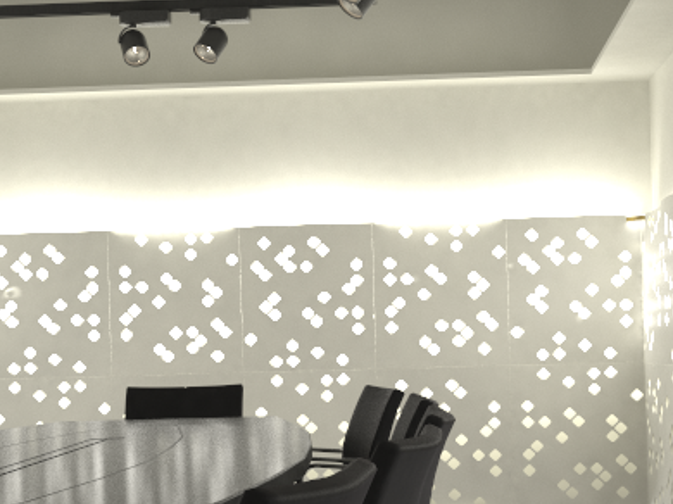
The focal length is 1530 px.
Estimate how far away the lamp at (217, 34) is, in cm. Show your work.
Endpoints: (245, 6), (201, 61)
True size ≈ 24.7 cm
Apparent size = √((245 - 201)² + (61 - 6)²) = 70 px
Distance from the camera = focal length × true size / apparent size = 1530 × 24.7 / 70 = 539.9 cm
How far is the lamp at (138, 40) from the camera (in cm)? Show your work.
Endpoints: (138, 9), (138, 66)
True size ≈ 19.9 cm
Apparent size = 66 - 9 = 57 px
Distance from the camera = focal length × true size / apparent size = 1530 × 19.9 / 57 = 534.2 cm
